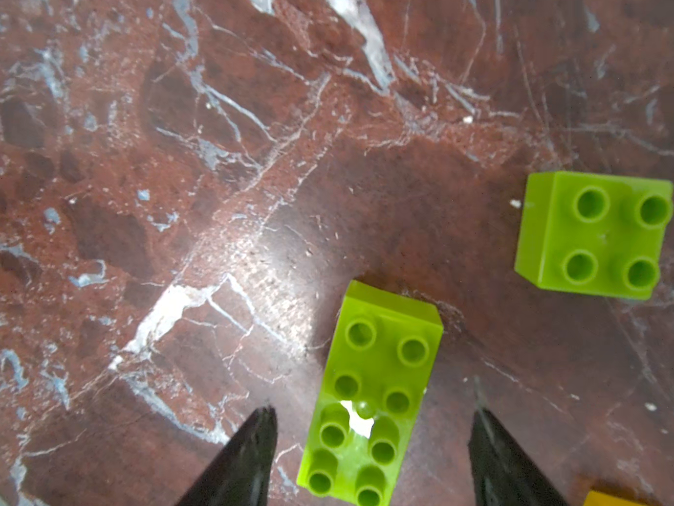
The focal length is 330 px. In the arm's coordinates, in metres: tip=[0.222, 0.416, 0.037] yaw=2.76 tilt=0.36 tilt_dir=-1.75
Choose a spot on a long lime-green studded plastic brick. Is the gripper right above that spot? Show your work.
Long lime-green studded plastic brick: pixel (369, 406)
Going straight down, the gripper lands at: (374, 401)
Gap right in the picture ≈ -0.002 m
Gap up in the picture ≈ -0.003 m
Picture right, in the arm's axes = (cos(yaw), sin(yaw)) = (cos(2.76), sin(2.76)) = (-0.928, 0.372)
Picture up, in the arm's axes = (-sin(yaw), cos(yaw)) = (-0.372, -0.928)
Move = gap right × picture right + gap up × picture up = -0.002 × (-0.928, 0.372) + (-0.003) × (-0.372, -0.928) = (0.003, 0.002) m
Target = tip + move = (0.222, 0.416) + (0.003, 0.002) = (0.225, 0.418) m
Distance to move = √(0.003² + 0.002²) = 0.004 m
Lined up (within 0.02 m)? 0.004 < 0.02, so yes
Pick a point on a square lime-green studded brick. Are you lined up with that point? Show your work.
Square lime-green studded brick: pixel (591, 235)
Going straight down, the gripper lands at: (374, 401)
Gap right in the picture ≈ 0.061 m
Gap up in the picture ≈ 0.049 m
Picture right, in the arm's axes = (cos(yaw), sin(yaw)) = (cos(2.76), sin(2.76)) = (-0.928, 0.372)
Picture up, in the arm's axes = (-sin(yaw), cos(yaw)) = (-0.372, -0.928)
Move = gap right × picture right + gap up × picture up = 0.061 × (-0.928, 0.372) + 0.049 × (-0.372, -0.928) = (-0.075, -0.023) m
Target = tip + move = (0.222, 0.416) + (-0.075, -0.023) = (0.147, 0.393) m
Distance to move = √((-0.075)² + (-0.023)²) = 0.078 m
Lined up (within 0.02 m)? 0.078 ≥ 0.02, so no
